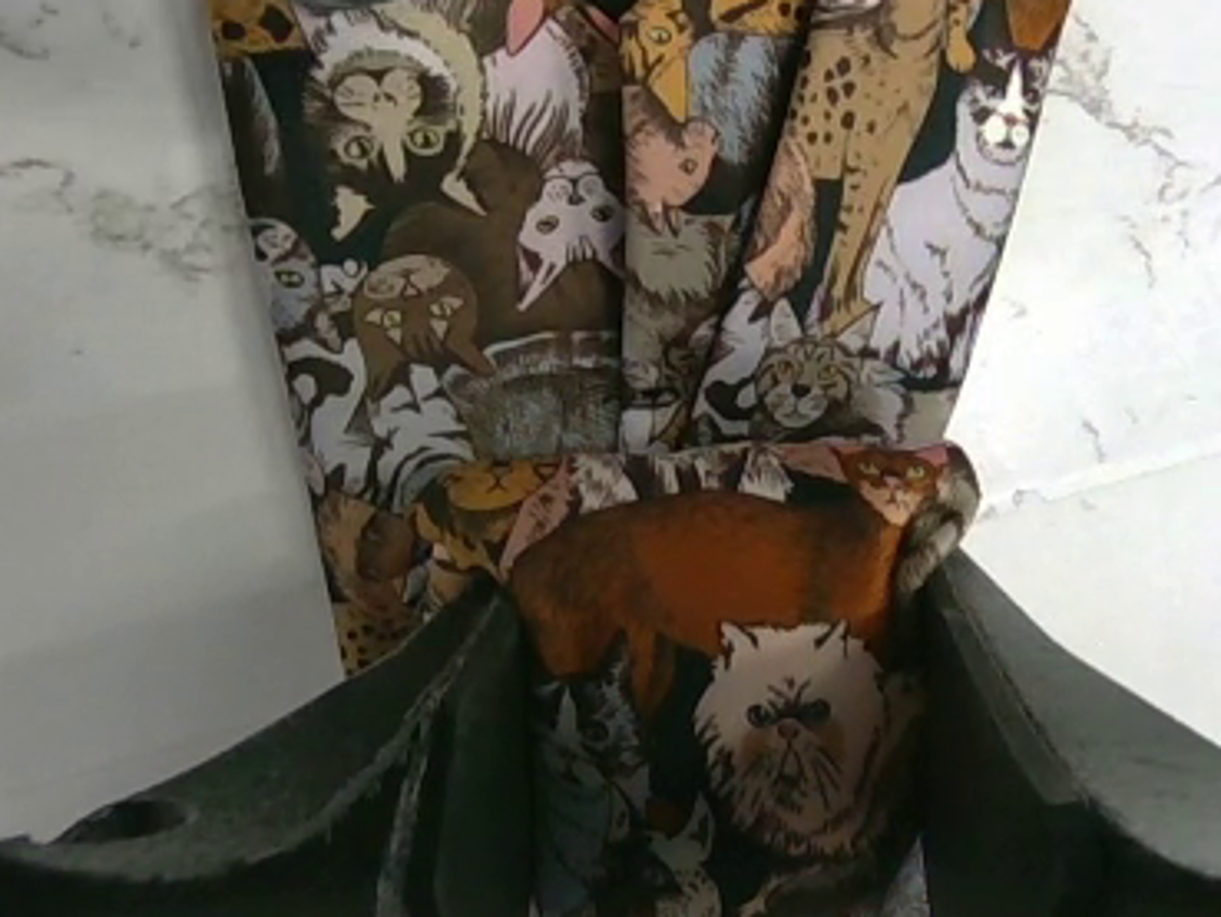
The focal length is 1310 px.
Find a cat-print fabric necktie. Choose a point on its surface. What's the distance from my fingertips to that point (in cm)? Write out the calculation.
Where the fingertips would meet: at (729, 575), depth ~ 14.9 cm
Cat-print fabric necktie: at (640, 273), depth ~ 14.6 cm
Forward = object depth - fingertip depth = 14.6 - 14.9 = -0.3 cm
Right of the fingertips ~ -1.0 cm
Down from the fingertips ~ -3.4 cm
Straight-line distance = sqrt(forward**2 + right**2 + down**2) = sqrt((-0.3)**2 + (-1.0)**2 + (-3.4)**2) = 3.6 cm
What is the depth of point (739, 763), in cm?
12.0
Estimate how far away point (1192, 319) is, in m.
0.181
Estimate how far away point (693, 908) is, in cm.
12.3
